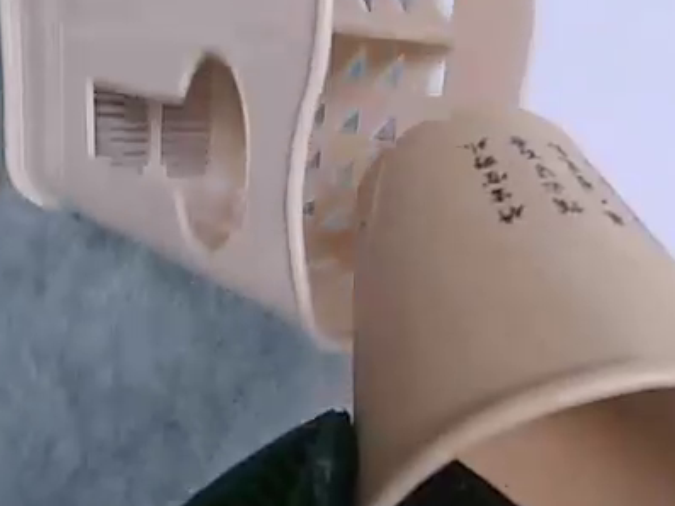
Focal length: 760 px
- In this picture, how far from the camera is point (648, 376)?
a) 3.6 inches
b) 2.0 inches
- a)
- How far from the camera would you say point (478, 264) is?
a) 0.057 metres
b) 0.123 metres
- b)
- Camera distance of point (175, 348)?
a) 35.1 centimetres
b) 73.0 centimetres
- a)
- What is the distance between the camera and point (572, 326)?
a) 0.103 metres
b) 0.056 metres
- a)
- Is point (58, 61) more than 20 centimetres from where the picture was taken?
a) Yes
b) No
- a)
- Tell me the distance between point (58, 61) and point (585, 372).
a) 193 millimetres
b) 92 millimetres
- a)
